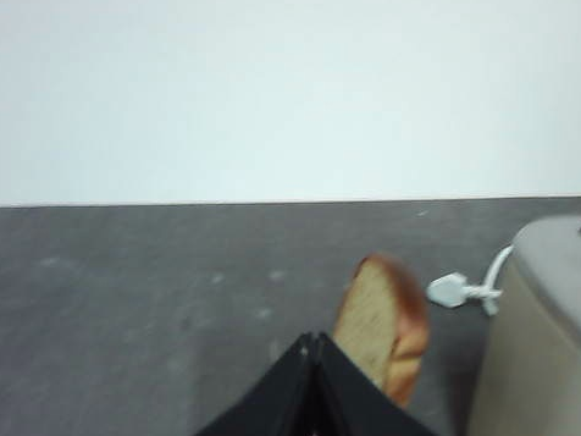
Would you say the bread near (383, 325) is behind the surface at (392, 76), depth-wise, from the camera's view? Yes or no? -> No
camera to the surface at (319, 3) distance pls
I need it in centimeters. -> It's 68.7 cm away.
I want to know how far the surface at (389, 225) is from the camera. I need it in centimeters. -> Close to 73.3 cm.
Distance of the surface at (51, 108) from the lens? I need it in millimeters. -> 713 mm.
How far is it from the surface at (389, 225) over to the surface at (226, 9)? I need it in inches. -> Close to 13.3 in.
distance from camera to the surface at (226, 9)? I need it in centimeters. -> 68.1 cm, roughly.
